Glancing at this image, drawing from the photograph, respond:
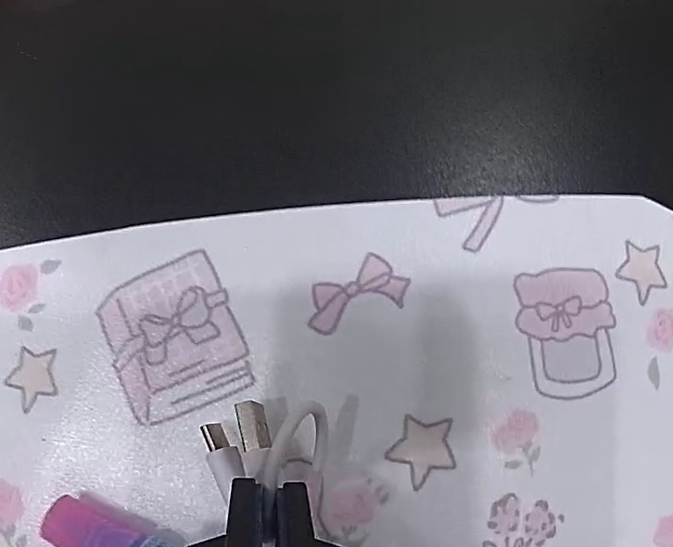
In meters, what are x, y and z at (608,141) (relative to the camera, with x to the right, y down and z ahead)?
(0.090, -0.046, 0.171)

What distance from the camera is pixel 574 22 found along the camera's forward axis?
18.6cm

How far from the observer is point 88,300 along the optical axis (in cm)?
15.4

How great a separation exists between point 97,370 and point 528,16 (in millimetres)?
187

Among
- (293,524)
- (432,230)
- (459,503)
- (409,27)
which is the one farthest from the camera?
(409,27)

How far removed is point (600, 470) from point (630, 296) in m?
0.05

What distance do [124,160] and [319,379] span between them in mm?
90

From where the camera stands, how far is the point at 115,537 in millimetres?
121

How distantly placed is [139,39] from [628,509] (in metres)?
0.22

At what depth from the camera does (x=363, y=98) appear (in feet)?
0.57

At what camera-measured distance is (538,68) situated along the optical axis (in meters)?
0.18

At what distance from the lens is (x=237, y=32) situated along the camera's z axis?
0.18 m

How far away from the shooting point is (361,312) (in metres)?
0.15

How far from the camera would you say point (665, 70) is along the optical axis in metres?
0.18

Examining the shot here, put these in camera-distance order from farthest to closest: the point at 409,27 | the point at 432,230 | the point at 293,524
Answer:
the point at 409,27
the point at 432,230
the point at 293,524

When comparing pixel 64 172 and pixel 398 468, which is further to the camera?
pixel 64 172

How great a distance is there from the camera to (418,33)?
0.594 feet

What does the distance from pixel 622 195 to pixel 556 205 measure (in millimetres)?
25

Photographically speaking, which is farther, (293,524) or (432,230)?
(432,230)

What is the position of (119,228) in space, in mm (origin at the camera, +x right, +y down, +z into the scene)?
(-64, -14, 161)

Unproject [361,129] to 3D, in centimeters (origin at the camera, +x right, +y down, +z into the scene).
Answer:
(0.8, -4.4, 17.0)

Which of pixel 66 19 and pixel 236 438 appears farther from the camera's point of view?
pixel 66 19

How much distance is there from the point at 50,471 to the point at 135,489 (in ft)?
0.09
